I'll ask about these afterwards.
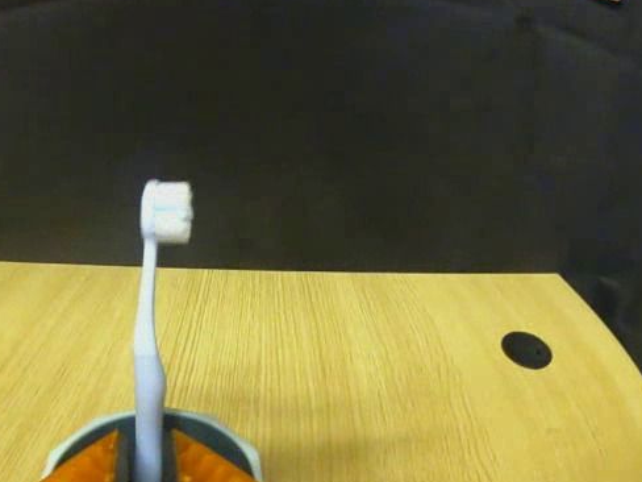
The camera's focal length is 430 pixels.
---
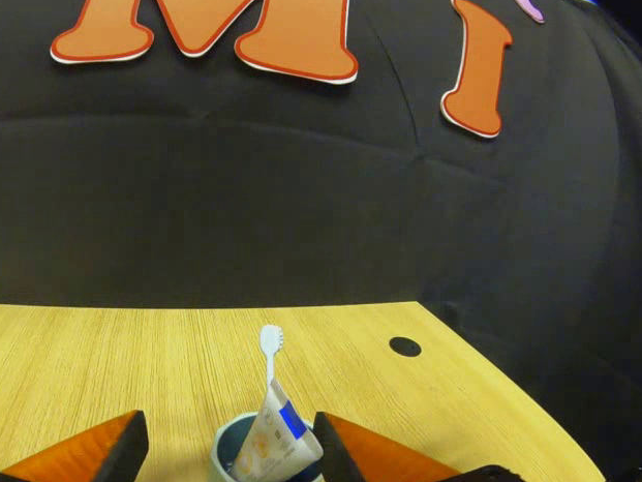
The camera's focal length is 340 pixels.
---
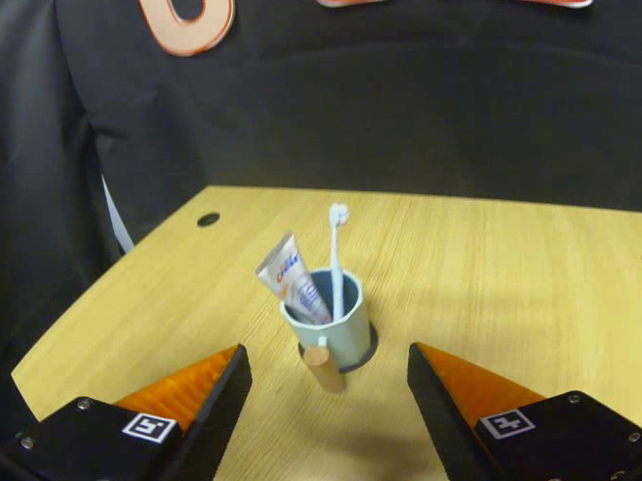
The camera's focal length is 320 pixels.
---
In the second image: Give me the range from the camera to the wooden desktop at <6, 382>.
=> around 21.2 cm
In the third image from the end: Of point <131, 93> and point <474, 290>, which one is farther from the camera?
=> point <474, 290>
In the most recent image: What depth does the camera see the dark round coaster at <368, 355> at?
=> around 31.0 cm
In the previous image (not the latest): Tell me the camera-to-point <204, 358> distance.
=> around 37.4 cm
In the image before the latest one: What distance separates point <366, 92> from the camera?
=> around 41.7 cm
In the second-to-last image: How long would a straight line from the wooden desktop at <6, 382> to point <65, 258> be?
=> around 21.4 cm
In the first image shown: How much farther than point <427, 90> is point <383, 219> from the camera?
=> around 6.2 cm
